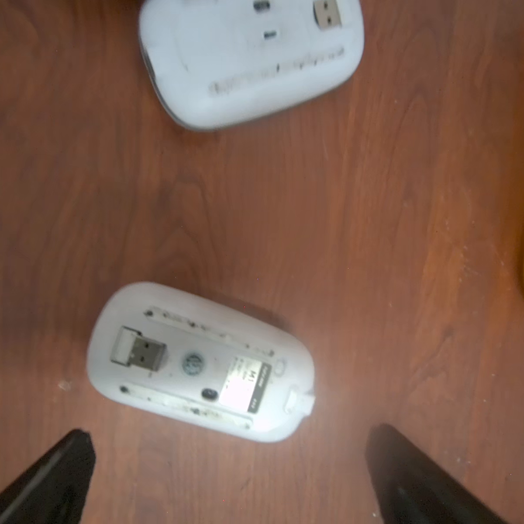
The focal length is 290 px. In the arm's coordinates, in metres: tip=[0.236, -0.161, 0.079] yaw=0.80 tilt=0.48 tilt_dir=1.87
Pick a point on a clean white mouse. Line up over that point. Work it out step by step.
Clean white mouse: pixel (183, 359)
Where the gripper would land: (212, 379)
Gap right in the image ≈ -0.013 m
Gap up in the image ≈ 0.009 m
Image right, in the arm's axes = (cos(yaw), sin(yaw)) = (cos(0.80), sin(0.80)) = (0.697, 0.717)
Image up, in the arm's axes = (-sin(yaw), cos(yaw)) = (-0.717, 0.697)
Move = gap right × image right + gap up × image up = -0.013 × (0.697, 0.717) + 0.009 × (-0.717, 0.697) = (-0.016, -0.003) m
Goal = tip + move = (0.236, -0.161) + (-0.016, -0.003) = (0.220, -0.164) m
Distance to move = √((-0.016)² + (-0.003)²) = 0.016 m
Already lined up (within 0.02 m)? 0.016 < 0.02, so yes
